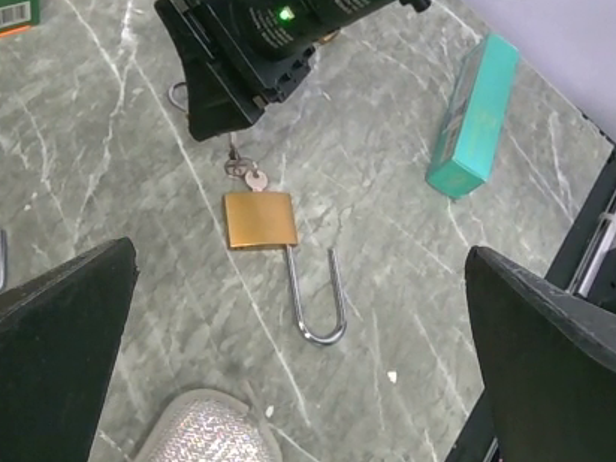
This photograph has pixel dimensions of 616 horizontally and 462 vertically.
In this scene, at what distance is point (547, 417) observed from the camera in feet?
0.314

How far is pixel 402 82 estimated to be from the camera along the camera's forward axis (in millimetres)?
600

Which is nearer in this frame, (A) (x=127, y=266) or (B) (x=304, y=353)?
(A) (x=127, y=266)

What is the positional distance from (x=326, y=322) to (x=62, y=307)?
0.373 metres

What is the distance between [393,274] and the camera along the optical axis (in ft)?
1.685

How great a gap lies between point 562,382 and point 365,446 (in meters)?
0.388

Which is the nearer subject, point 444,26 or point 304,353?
point 304,353

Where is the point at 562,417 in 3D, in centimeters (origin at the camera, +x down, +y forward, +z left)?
(2.8, 9.0, -3.9)

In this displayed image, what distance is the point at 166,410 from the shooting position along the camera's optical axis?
0.396m

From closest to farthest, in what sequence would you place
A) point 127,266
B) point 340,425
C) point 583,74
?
point 127,266 → point 340,425 → point 583,74

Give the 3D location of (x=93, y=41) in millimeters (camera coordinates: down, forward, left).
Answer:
(-160, 485, 181)

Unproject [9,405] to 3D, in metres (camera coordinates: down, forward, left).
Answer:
(0.027, 0.094, 0.047)

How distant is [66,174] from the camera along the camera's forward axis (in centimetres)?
43.9

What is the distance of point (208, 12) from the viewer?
35.2 centimetres

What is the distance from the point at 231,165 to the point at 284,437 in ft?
0.711

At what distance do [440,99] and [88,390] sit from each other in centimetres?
54.8

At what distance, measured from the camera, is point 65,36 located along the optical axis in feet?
1.565

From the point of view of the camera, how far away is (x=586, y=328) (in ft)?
0.297

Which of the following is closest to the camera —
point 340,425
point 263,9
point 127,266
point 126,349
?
point 127,266

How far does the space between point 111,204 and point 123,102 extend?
0.298 ft

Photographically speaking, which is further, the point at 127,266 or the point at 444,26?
the point at 444,26

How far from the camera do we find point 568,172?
0.645 metres

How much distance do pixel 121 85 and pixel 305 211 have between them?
18.6 cm
